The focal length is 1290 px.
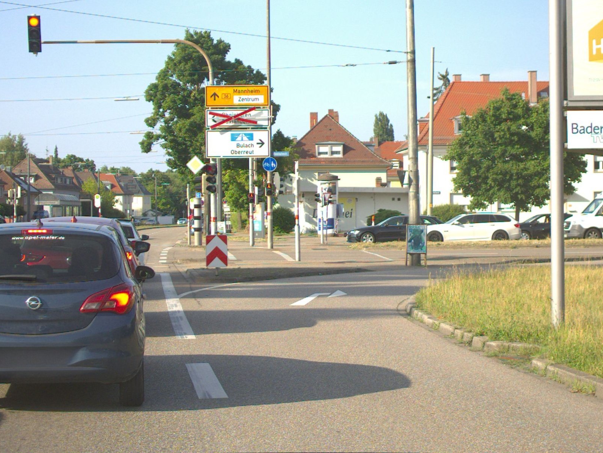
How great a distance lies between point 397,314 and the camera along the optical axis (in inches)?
823

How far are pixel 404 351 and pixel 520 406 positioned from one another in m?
4.20

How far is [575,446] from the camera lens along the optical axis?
8.97 metres

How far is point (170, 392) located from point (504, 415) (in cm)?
301

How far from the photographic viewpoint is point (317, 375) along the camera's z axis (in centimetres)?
1276

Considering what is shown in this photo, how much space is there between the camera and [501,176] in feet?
257

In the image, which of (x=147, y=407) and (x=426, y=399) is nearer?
(x=147, y=407)

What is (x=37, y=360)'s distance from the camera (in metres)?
9.83

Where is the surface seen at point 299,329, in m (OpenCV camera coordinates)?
(-0.03, 1.41, 17.81)

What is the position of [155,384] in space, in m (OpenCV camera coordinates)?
(-1.36, 1.45, 11.98)

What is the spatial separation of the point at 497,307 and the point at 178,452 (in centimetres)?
1130

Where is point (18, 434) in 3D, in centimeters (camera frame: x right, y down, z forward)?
(-200, 146, 915)

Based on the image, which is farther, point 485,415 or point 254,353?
point 254,353

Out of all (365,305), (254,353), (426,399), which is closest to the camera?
(426,399)

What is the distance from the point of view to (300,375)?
41.7ft

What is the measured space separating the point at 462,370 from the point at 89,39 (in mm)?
28656

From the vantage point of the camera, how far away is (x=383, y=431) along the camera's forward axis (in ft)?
31.1

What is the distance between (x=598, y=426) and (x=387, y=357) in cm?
484

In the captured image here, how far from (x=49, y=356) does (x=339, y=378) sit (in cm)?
368

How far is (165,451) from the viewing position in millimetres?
8533

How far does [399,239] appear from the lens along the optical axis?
55.2 meters

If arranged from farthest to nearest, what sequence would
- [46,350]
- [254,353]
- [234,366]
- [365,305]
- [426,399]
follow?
1. [365,305]
2. [254,353]
3. [234,366]
4. [426,399]
5. [46,350]

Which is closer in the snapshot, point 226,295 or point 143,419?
point 143,419
